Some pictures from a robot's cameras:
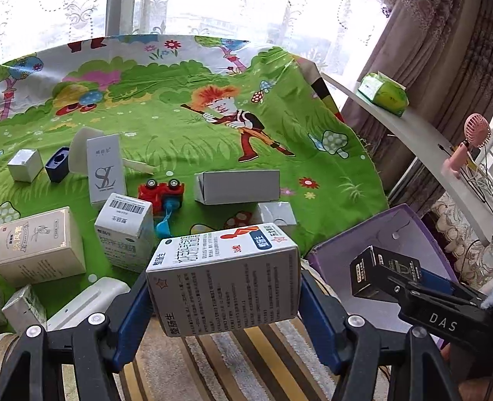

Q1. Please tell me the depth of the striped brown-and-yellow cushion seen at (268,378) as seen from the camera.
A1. 11.1 centimetres

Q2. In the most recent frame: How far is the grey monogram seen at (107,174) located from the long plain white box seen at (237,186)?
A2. 14.7 centimetres

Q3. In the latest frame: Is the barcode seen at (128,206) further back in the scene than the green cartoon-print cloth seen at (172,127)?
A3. no

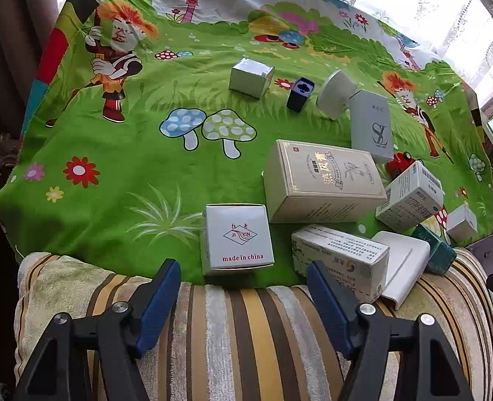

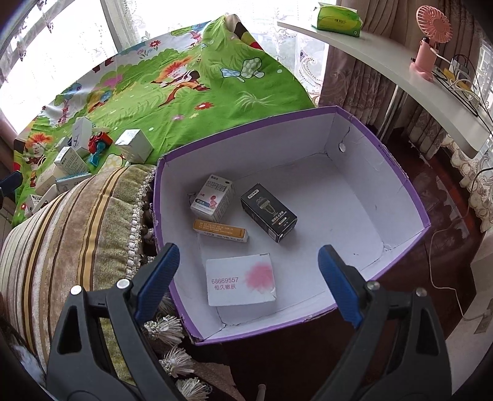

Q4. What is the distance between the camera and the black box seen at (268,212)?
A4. 26.7 centimetres

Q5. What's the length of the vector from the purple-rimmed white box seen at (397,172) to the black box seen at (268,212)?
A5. 19.6 centimetres

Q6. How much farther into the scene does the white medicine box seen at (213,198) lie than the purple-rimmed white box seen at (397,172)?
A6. 8.2 centimetres

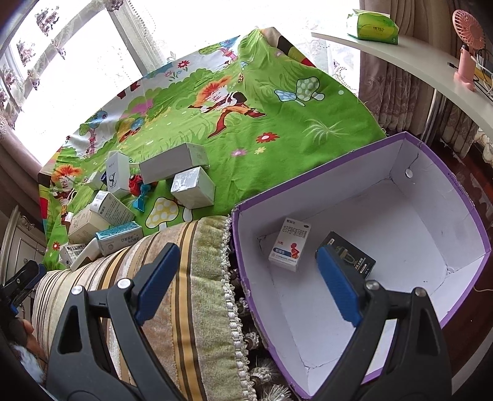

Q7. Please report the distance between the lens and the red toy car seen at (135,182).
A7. 28.7 centimetres

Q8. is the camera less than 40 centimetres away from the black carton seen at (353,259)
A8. yes

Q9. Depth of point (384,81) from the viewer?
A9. 62.7 centimetres

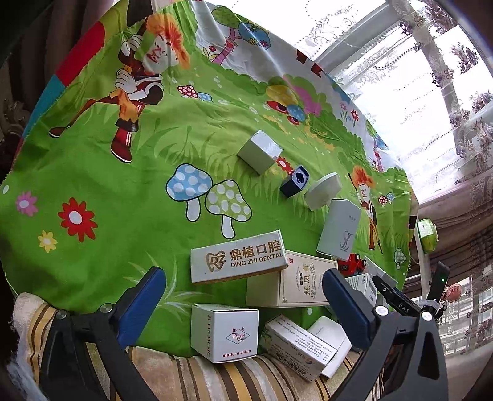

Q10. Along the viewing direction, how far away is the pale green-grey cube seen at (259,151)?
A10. 23.0 centimetres

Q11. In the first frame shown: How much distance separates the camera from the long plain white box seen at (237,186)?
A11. 25.1 centimetres

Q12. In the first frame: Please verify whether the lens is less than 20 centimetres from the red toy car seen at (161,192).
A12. no

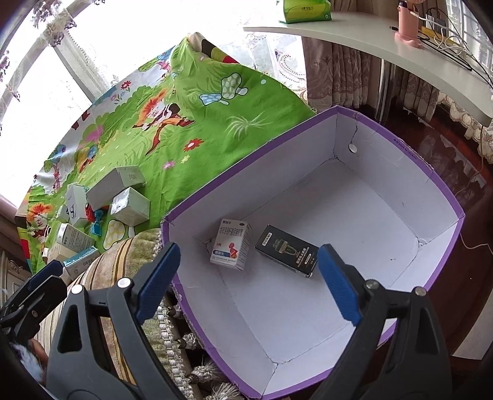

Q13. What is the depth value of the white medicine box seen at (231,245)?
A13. 25.3 centimetres

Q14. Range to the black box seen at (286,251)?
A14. 23.2 centimetres

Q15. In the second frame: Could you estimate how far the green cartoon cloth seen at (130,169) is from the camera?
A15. 17.8 centimetres

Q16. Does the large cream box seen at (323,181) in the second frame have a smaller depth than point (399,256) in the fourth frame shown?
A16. yes

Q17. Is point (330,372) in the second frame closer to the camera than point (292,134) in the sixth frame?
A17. yes

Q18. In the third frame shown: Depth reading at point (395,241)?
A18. 22.2 centimetres

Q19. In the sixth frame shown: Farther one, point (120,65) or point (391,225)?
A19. point (120,65)

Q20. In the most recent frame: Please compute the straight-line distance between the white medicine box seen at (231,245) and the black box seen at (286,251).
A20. 7.5 centimetres

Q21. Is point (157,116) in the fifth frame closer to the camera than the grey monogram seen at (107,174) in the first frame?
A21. yes

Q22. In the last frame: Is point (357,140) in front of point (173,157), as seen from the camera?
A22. yes

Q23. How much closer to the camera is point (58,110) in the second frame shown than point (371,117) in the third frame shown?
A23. 76.2 centimetres

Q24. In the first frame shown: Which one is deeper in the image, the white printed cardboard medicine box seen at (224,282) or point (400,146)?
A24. point (400,146)

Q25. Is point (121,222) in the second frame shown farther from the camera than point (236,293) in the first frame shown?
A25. yes

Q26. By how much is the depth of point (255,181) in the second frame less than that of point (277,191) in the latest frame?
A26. 10.2 centimetres

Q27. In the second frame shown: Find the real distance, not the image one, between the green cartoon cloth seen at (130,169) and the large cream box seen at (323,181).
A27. 16.0 centimetres

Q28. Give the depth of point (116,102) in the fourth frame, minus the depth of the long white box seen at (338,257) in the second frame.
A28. 40.3 centimetres

